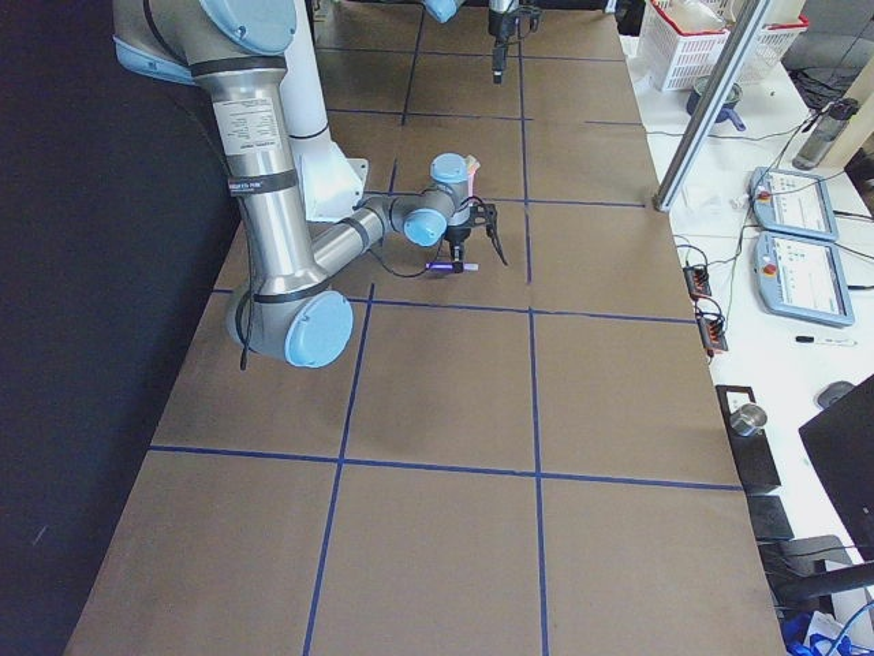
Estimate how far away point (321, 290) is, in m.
0.72
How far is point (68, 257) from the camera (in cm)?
88.2
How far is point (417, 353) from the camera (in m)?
1.17
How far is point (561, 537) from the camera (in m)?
0.94
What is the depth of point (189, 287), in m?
1.36
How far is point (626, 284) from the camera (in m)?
1.29
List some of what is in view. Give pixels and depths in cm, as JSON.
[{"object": "white plastic basket", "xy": [777, 29], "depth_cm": 180.7}, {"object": "black box under cup", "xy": [754, 457], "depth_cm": 106.6}, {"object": "grey computer mouse", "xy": [835, 391], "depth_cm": 118.4}, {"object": "small steel cup", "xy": [747, 418], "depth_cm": 108.5}, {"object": "aluminium frame post", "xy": [709, 44], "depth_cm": 179.5}, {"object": "black monitor corner", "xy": [840, 438], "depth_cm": 90.3}]
